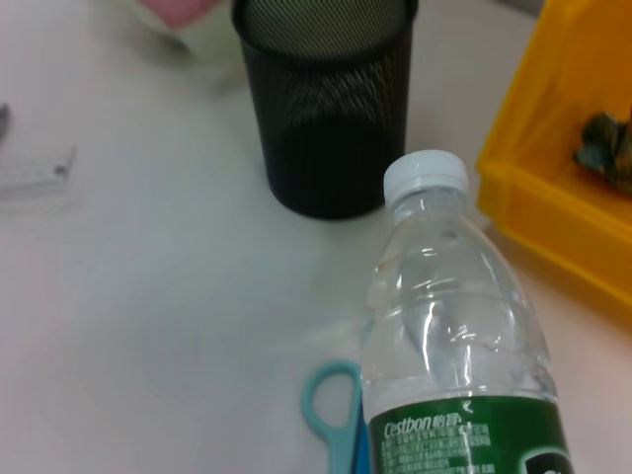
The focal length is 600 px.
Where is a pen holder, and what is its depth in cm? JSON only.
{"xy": [326, 110], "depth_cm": 26.4}
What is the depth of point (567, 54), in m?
0.248
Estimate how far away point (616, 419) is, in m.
0.249
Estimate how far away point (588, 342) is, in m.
0.272
